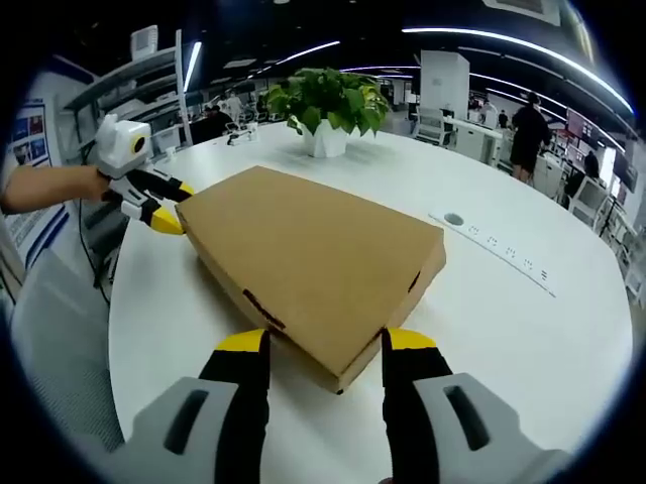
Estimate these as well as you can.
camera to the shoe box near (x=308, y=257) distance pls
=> 14.3 cm.
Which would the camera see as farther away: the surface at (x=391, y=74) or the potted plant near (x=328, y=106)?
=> The surface at (x=391, y=74).
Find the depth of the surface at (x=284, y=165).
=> 60.2 cm.
